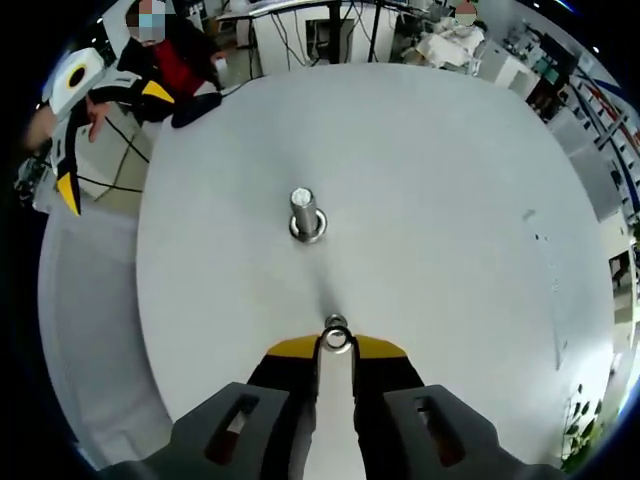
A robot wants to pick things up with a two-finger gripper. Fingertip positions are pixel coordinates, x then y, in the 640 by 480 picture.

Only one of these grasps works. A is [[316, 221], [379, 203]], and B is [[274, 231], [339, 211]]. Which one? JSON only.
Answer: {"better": "B", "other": "finger_hits_object"}

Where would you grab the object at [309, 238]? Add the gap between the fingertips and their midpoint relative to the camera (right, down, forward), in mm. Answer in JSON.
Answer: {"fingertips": [[276, 208], [336, 224]], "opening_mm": 56, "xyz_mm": [-19, -25, 182]}

